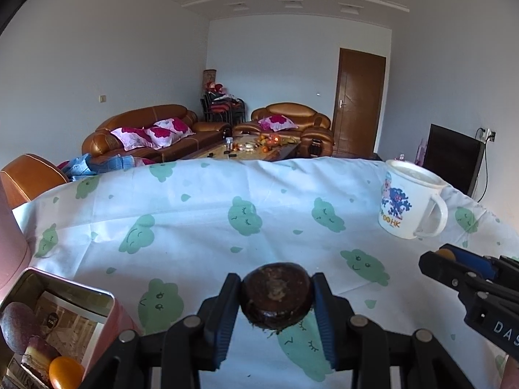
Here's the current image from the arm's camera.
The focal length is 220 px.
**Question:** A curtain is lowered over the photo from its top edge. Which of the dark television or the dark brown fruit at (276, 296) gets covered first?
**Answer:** The dark television.

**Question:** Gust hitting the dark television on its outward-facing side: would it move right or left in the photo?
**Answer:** Left.

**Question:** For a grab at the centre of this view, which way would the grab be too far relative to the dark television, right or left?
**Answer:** Left.

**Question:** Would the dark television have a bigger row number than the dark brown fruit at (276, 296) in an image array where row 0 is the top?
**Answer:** No.

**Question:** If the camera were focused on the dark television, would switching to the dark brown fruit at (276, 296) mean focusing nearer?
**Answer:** Yes.

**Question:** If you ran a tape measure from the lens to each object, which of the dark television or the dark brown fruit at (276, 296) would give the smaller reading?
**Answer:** The dark brown fruit.

